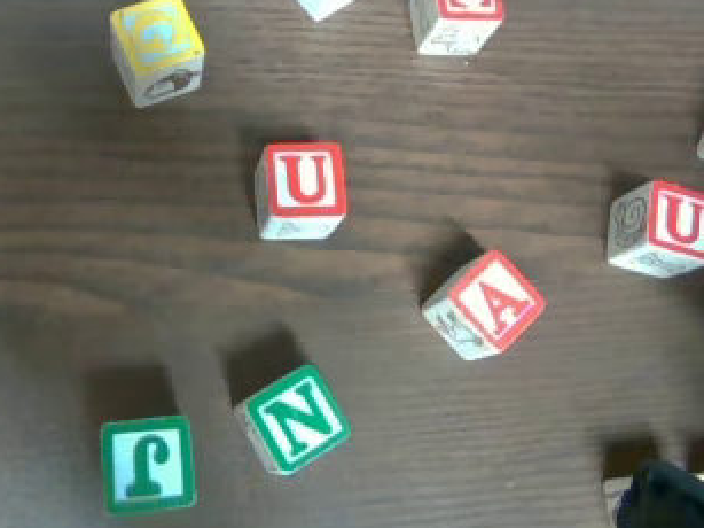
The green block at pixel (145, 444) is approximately 30 mm in width.
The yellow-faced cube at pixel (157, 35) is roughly 35 mm across.
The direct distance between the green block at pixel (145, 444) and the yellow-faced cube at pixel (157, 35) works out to 156 mm.
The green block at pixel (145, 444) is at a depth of 253 mm.
